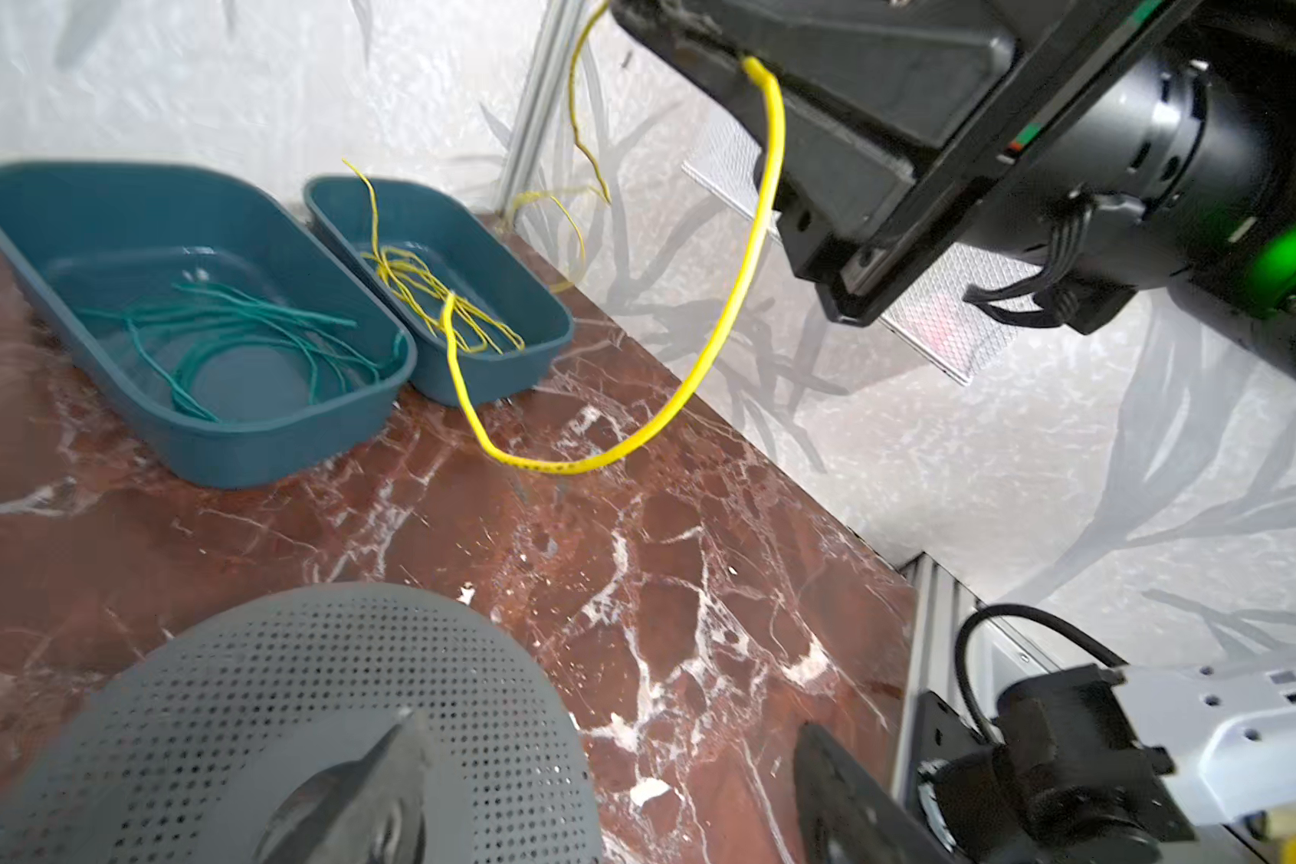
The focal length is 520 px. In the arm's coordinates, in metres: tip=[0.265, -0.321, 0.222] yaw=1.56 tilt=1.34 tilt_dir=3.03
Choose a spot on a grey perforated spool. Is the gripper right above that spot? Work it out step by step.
Grey perforated spool: at (123, 832)
Where the gripper would land: below the picture
Gap right in the picture ≈ -0.100 m
Gap up in the picture ≈ 0.014 m
Picture right, in the arm's axes = (cos(yaw), sin(yaw)) = (cos(1.56), sin(1.56)) = (0.011, 1.000)
Picture up, in the arm's axes = (-sin(yaw), cos(yaw)) = (-1.000, 0.011)
Move = gap right × picture right + gap up × picture up = -0.100 × (0.011, 1.000) + 0.014 × (-1.000, 0.011) = (-0.015, -0.100) m
Goal = tip + move = (0.265, -0.321) + (-0.015, -0.100) = (0.250, -0.421) m
Length of the move = √((-0.015)² + (-0.100)²) = 0.101 m
Lined up (within 0.02 m)? 0.101 ≥ 0.02, so no
